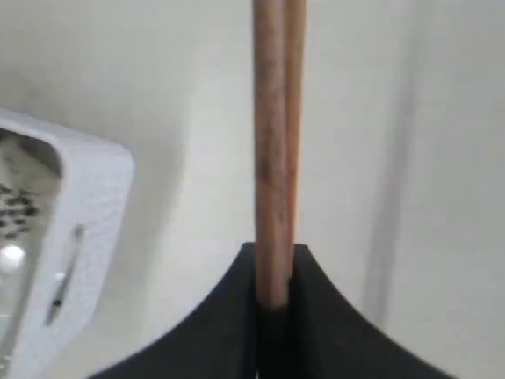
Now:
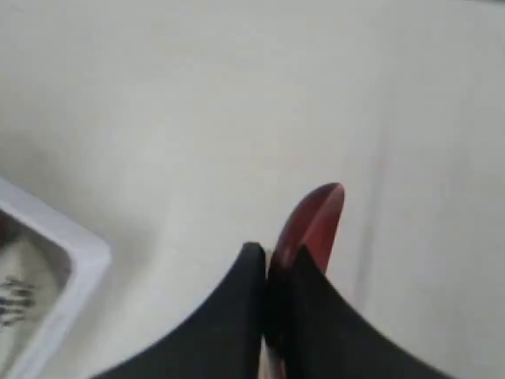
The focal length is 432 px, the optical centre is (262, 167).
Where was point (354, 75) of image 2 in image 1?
out of view
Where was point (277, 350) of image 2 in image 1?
on the gripper
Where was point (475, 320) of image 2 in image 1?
out of view
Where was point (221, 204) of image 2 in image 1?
[239, 117]
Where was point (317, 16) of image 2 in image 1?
out of view
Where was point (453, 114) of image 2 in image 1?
out of view
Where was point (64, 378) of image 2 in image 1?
[91, 337]
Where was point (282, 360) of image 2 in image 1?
on the gripper
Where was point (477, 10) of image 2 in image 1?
out of view
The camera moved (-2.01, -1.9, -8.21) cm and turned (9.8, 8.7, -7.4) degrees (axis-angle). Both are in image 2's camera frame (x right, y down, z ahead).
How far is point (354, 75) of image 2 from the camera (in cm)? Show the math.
Match in image 1: out of view, so can't triangulate
Estimated depth ≈ 35.8 cm
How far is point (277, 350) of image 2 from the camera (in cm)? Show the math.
Match in image 1: it moves with the camera, so can't triangulate
Estimated depth ≈ 10.2 cm
